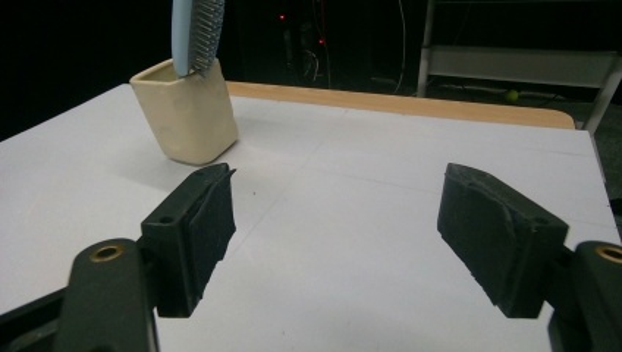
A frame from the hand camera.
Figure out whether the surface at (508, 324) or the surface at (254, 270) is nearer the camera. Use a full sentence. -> The surface at (254, 270) and the surface at (508, 324) differ in depth, and the closer of them is the surface at (508, 324).
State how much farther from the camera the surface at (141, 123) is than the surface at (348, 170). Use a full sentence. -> Relative to the surface at (348, 170), the surface at (141, 123) is further back by 15.9cm.
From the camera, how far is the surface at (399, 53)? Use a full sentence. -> By my estimate, the surface at (399, 53) is 166.9cm from the camera.
